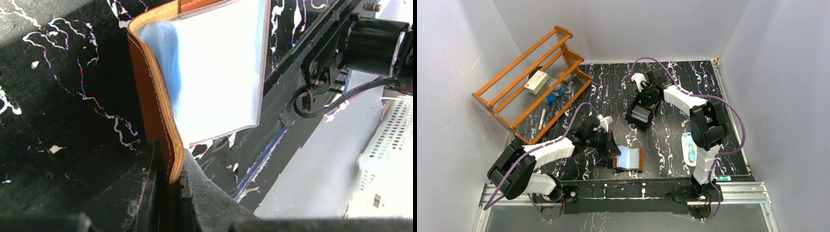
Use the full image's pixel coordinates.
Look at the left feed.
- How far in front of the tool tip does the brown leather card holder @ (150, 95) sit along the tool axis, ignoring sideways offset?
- 14 mm
